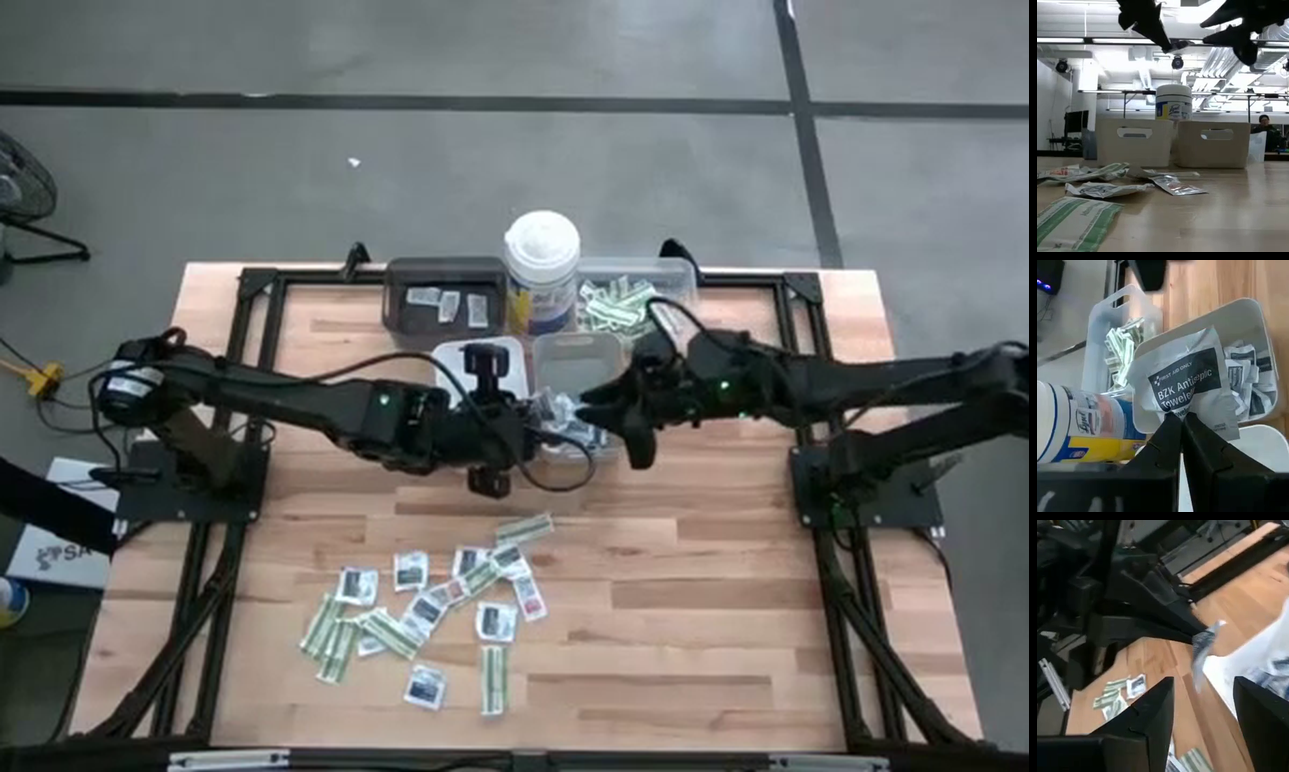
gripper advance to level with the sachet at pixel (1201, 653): 5.3 cm
